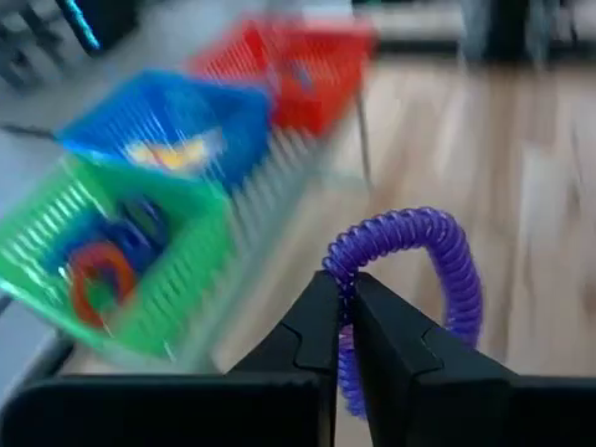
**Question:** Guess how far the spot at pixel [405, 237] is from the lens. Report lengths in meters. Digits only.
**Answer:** 0.097

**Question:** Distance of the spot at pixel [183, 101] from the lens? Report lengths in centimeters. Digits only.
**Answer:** 38.3

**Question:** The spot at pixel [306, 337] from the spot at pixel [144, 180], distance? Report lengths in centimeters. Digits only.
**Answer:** 25.3

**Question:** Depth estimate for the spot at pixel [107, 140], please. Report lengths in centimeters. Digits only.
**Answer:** 36.6

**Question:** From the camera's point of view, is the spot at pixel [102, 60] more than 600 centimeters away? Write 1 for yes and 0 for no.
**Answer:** 0

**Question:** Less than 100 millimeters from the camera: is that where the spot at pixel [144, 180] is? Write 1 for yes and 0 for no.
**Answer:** 0

